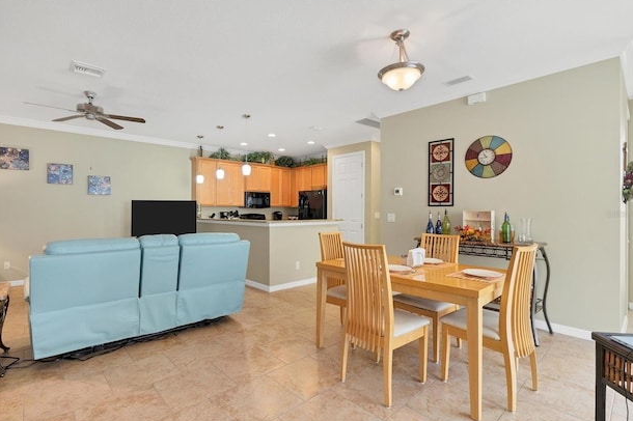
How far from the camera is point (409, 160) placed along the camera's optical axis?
440 cm

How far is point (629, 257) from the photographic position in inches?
152

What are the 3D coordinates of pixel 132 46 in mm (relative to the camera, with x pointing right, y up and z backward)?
(-1606, 1432, -2782)

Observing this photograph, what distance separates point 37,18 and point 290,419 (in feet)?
10.9

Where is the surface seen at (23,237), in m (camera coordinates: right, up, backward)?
(-4.65, -0.44, -5.00)

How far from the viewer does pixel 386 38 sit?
2689 millimetres

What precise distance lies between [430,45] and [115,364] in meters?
3.70

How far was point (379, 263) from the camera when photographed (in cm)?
205

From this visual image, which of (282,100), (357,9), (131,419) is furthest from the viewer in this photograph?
(282,100)

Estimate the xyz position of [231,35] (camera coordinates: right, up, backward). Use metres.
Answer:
(-0.70, 1.44, -2.65)

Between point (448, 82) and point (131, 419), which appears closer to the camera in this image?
point (131, 419)

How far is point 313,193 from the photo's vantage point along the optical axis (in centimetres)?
748

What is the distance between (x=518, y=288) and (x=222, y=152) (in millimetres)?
6320

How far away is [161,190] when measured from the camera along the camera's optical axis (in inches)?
254

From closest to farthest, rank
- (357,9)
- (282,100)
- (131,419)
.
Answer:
(131,419) < (357,9) < (282,100)

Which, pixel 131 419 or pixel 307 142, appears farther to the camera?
pixel 307 142

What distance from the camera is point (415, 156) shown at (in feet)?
14.2

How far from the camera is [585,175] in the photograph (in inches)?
121

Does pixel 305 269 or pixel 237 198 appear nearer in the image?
pixel 305 269

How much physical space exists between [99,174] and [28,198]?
1.06 meters

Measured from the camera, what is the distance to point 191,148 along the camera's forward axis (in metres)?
6.84

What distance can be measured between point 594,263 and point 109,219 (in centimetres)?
701

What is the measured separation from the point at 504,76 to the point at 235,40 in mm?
2759
